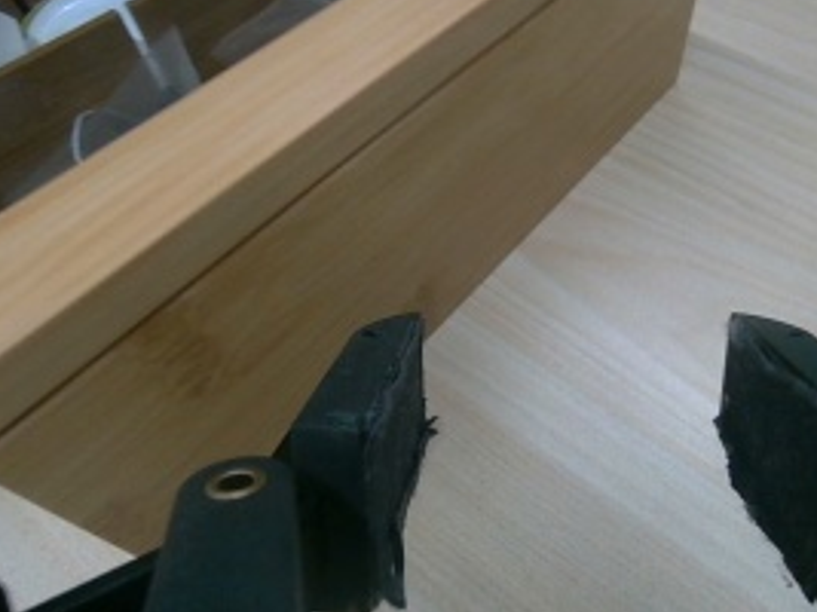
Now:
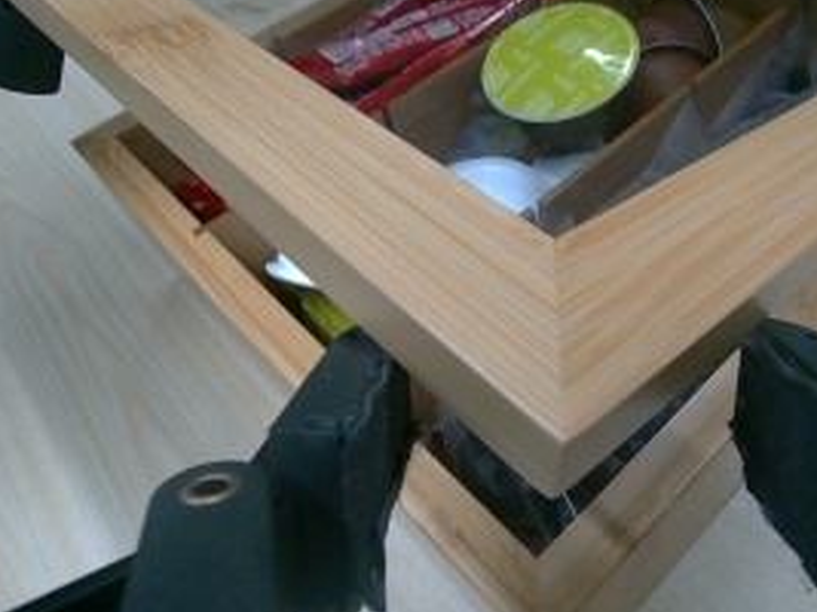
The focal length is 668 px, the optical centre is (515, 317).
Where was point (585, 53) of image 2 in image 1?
out of view
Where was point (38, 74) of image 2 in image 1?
moved
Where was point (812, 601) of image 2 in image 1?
[492, 447]
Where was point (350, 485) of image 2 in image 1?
on the gripper
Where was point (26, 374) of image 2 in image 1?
out of view
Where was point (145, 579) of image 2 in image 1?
on the gripper
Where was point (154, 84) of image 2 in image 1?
out of view
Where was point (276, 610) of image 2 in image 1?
on the gripper
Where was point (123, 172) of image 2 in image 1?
out of view
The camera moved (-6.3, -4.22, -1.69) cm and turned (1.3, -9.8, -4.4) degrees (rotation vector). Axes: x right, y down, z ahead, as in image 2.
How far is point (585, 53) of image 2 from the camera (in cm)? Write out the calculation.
In image 1: out of view, so can't triangulate
Estimated depth ≈ 21.9 cm
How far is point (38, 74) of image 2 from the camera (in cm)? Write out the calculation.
In image 1: it moved, so can't triangulate
Estimated depth ≈ 17.7 cm
